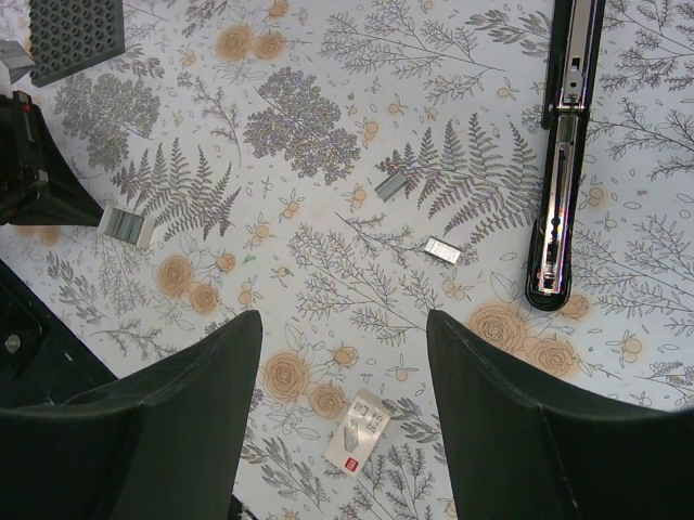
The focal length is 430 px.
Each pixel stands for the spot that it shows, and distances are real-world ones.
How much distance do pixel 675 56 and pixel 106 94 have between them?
526 mm

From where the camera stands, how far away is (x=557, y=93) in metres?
0.297

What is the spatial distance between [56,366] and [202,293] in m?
0.189

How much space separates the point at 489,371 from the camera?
0.295ft

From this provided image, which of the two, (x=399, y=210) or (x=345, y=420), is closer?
(x=345, y=420)

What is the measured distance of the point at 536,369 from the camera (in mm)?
93

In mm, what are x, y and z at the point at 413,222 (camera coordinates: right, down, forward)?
(53, -34, 343)

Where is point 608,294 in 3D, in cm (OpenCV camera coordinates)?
(18.2, 2.1, 29.5)

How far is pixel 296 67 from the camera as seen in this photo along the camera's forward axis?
15.57 inches

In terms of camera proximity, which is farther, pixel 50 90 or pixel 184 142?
pixel 50 90

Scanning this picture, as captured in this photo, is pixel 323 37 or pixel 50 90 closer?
pixel 323 37

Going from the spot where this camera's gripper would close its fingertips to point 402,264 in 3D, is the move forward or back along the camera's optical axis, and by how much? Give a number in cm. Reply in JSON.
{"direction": "forward", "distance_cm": 19.1}

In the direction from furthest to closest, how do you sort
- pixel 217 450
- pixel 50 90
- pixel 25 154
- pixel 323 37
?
pixel 50 90 > pixel 323 37 > pixel 25 154 > pixel 217 450

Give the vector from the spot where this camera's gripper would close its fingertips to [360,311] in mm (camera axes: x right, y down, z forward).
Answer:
(12, 19, 196)

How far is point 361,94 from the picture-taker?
0.372 meters

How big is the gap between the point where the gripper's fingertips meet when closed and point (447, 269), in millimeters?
198

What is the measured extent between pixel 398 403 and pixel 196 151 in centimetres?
30.1

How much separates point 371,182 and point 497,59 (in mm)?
141

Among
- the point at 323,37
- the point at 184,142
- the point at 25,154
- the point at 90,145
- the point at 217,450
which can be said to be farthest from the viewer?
the point at 90,145

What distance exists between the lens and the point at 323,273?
35.9 cm

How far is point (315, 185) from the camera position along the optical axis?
1.223 feet

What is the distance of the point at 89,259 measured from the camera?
43.8cm

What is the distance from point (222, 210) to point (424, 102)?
20.4 cm

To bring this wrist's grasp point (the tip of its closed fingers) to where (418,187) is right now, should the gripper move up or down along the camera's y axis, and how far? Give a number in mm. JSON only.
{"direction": "up", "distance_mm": 81}

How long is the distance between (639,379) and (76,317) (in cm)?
49.7

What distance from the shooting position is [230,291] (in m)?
0.383

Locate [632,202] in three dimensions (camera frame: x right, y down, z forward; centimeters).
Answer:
(20.2, -4.4, 29.8)
